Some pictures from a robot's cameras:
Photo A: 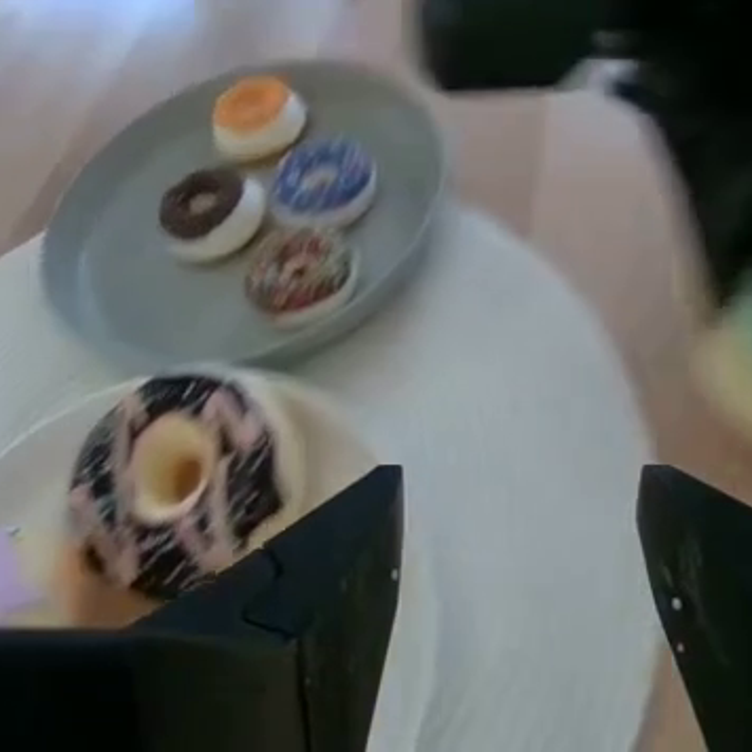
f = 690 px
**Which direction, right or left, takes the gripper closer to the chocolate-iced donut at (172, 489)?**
left

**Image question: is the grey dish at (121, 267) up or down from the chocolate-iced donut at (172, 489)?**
up

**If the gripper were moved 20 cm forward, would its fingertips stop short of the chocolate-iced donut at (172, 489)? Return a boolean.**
False

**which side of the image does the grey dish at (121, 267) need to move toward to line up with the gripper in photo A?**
right

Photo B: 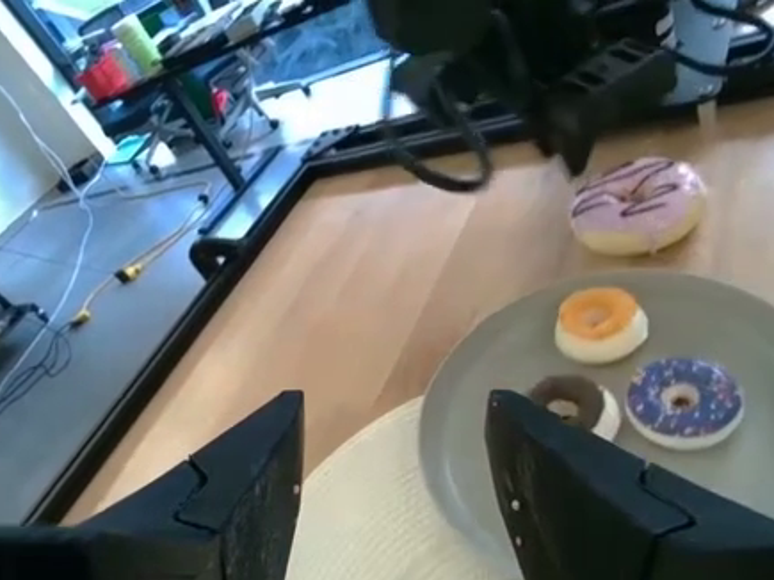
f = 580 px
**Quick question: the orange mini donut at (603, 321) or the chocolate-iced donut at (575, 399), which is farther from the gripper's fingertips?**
orange mini donut

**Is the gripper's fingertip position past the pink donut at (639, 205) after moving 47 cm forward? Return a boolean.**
True

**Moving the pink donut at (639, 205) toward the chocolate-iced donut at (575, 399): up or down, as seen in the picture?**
down

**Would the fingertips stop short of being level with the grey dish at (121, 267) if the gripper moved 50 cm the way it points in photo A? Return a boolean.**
False

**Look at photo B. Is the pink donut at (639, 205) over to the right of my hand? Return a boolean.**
True

